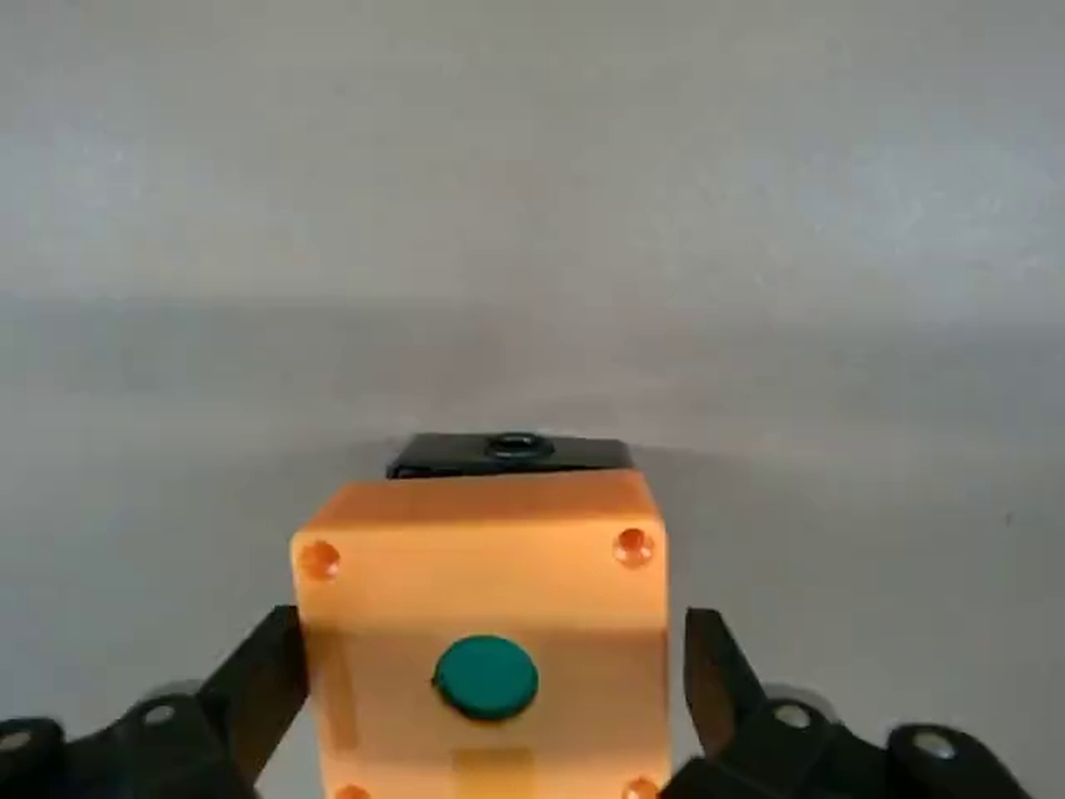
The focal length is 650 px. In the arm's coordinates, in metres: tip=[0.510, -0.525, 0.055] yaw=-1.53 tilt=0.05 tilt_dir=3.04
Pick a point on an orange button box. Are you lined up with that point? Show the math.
Orange button box: at (485, 641)
Spot straight below the gripper: (501, 618)
Error right in the picture ≈ -0.002 m
Error up in the picture ≈ 0.007 m (measured in the arm's xy plane; from this camera angle, the point appears below the landing spot)
Picture right, in the arm's axes = (cos(yaw), sin(yaw)) = (cos(-1.53), sin(-1.53)) = (0.041, -0.999)
Picture up, in the arm's axes = (-sin(yaw), cos(yaw)) = (0.999, 0.041)
Move = error right * picture right + error up * picture up = -0.002 * (0.041, -0.999) + 0.007 * (0.999, 0.041) = (0.007, 0.002) m
New position = tip + move = (0.510, -0.525) + (0.007, 0.002) = (0.517, -0.523) m
Distance to move = sqrt(0.007^2 + 0.002^2) = 0.007 m
Lined up (within 0.02 m)? 0.007 < 0.02, so yes
